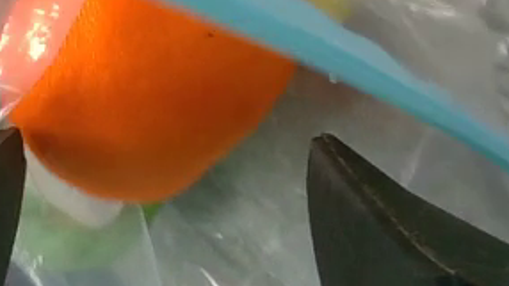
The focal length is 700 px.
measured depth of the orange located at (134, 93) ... 14 cm
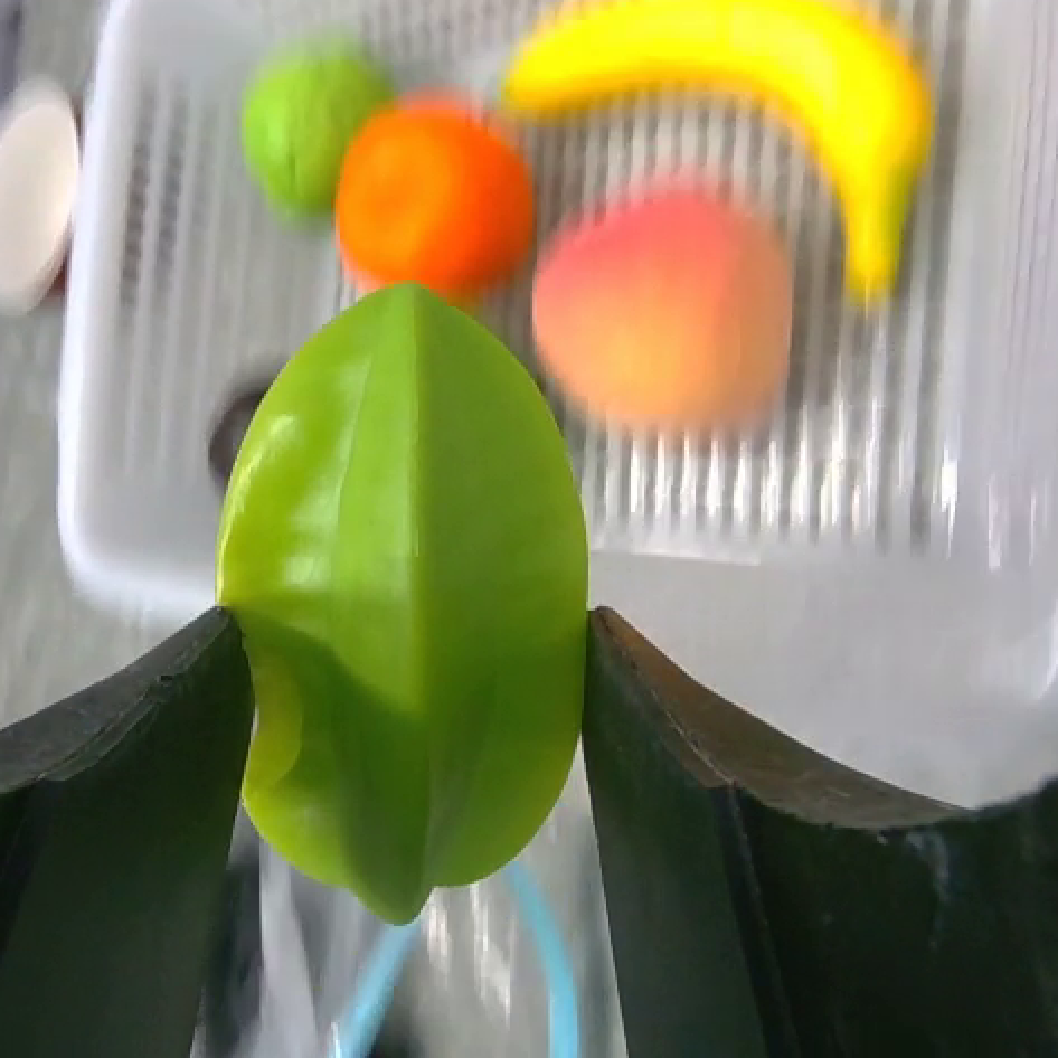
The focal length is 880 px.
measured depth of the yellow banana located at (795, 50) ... 25 cm
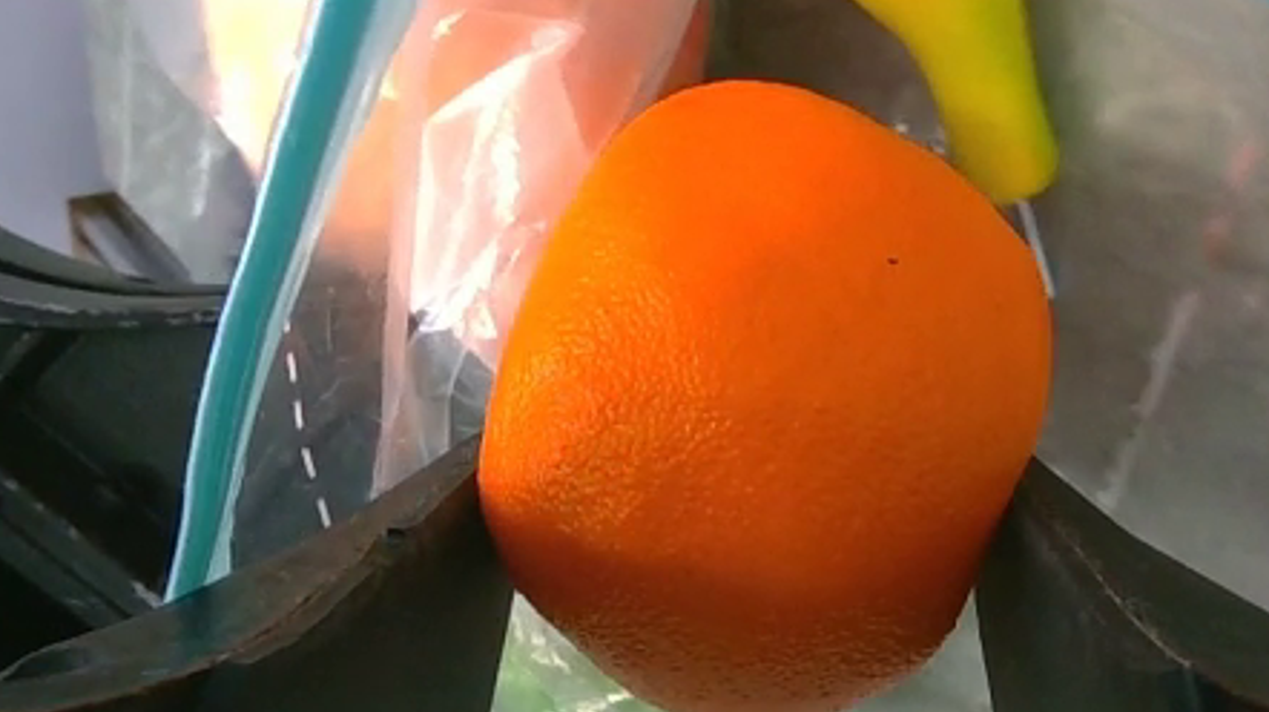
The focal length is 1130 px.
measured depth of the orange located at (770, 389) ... 11 cm
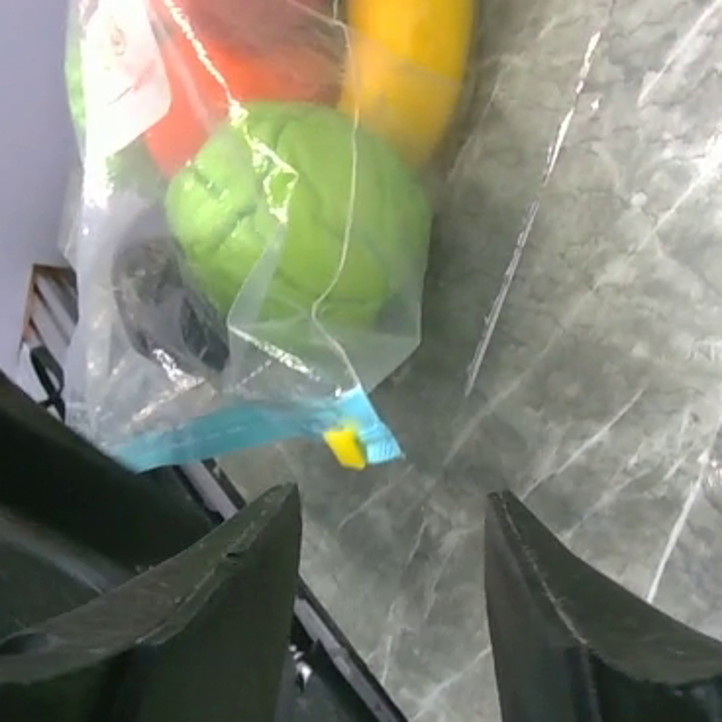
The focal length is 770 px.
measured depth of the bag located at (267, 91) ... 19 cm
